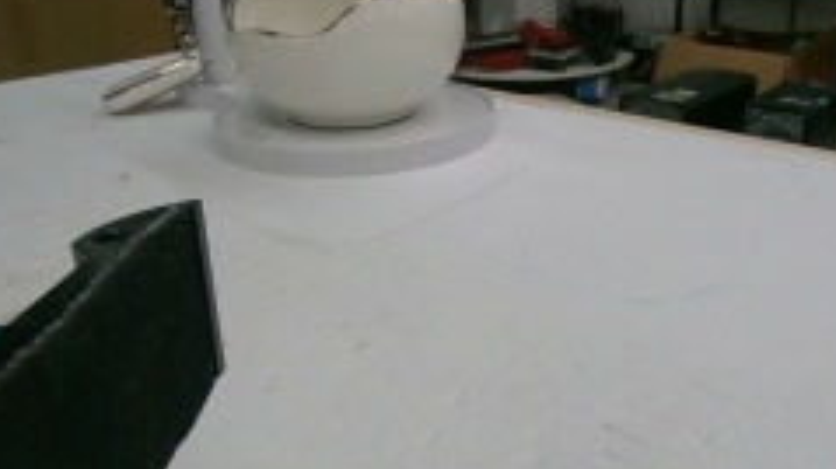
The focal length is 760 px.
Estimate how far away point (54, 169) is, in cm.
41.3
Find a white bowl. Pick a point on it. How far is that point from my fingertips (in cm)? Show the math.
Where the fingertips would meet: at (555, 243), depth ≈ 11.2 cm
White bowl: at (351, 26), depth ≈ 38.0 cm
Forward = object depth - fingertip depth = 38.0 - 11.2 = 26.8 cm
Right of the fingertips ≈ -8.1 cm
Down from the fingertips ≈ -9.3 cm
Total distance = √(forward² + right² + down²) = √(26.8² + (-8.1)² + (-9.3)²) = 29.5 cm
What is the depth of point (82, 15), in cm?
179.1
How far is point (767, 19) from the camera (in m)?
3.105
